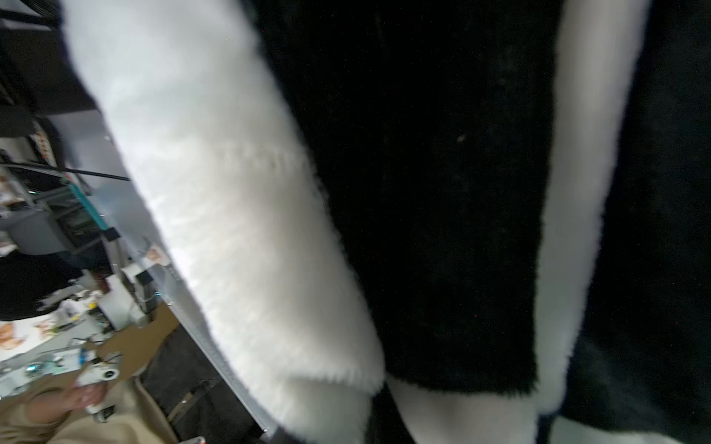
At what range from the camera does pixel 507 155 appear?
6.0 centimetres

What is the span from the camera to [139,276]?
0.575m

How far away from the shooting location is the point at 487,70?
0.054 m

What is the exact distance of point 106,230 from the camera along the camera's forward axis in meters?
0.587

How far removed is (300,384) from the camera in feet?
0.206

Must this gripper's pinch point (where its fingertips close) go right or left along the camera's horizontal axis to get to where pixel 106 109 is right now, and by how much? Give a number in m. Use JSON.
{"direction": "left", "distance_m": 0.048}

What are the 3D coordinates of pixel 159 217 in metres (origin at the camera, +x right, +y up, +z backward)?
(-0.042, 0.000, -0.057)

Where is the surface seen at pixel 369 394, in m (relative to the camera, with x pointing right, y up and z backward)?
(0.006, -0.044, -0.067)

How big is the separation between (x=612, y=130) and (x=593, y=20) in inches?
0.86

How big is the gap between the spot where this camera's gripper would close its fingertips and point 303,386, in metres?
0.036

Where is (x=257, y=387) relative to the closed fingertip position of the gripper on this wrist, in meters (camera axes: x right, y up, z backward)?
(-0.023, 0.011, 0.032)

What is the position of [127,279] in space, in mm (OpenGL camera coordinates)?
(-628, -163, -716)

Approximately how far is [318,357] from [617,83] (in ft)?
0.288

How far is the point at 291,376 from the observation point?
6.3cm

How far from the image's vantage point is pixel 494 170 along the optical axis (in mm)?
61

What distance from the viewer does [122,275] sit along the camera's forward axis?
28.04 inches

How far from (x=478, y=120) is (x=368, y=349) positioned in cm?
6.1

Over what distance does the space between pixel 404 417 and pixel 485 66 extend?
78 mm

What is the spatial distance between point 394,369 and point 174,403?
0.941 meters

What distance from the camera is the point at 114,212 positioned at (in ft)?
1.580

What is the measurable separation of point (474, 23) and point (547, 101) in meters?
0.023
